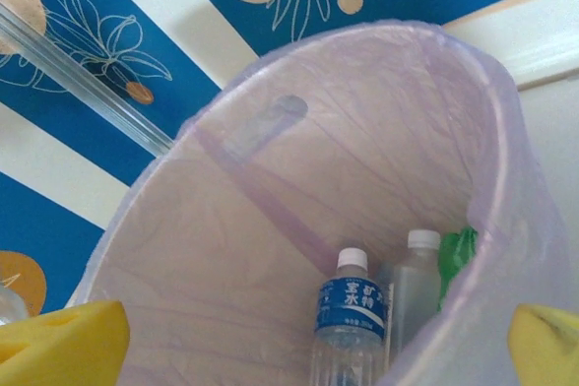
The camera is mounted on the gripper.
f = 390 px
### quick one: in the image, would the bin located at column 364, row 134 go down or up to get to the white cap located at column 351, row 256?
Down

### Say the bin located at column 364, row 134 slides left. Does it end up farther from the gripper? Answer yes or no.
No

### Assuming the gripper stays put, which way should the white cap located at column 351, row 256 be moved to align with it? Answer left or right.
Left

